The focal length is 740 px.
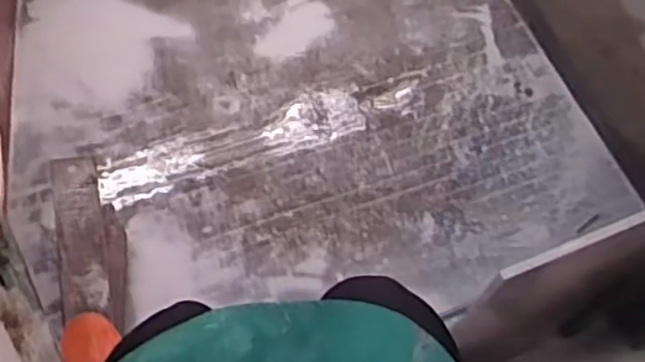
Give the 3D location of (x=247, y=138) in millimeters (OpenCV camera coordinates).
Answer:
(-135, -74, 1330)

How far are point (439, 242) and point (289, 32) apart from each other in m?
0.47

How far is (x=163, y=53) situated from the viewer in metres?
1.34

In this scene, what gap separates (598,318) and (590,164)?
0.30 metres

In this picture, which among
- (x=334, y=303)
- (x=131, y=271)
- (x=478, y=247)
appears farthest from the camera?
(x=478, y=247)

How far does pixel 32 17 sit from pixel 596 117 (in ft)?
3.48

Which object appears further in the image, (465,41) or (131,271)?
(465,41)

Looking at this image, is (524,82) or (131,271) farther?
(524,82)

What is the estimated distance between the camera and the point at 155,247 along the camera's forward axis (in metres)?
1.24

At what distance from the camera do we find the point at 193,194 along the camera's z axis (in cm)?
128.0

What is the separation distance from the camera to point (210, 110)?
52.37 inches

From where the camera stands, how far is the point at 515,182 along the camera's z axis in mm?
1396

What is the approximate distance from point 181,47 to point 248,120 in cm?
18.1

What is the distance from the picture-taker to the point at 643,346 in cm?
127.6

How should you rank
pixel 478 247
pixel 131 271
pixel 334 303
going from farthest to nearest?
pixel 478 247 → pixel 131 271 → pixel 334 303

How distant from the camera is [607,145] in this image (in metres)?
1.44

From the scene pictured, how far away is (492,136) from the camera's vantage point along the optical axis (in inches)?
55.01

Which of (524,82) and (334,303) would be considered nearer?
(334,303)

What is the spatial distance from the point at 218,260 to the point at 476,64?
0.62 m

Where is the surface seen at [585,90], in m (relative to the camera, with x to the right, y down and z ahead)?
(0.495, -0.167, 1.442)

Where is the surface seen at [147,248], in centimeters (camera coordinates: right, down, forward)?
(-29.8, 11.5, 123.3)

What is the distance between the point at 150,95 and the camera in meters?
1.31

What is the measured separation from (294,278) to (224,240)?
5.50 inches
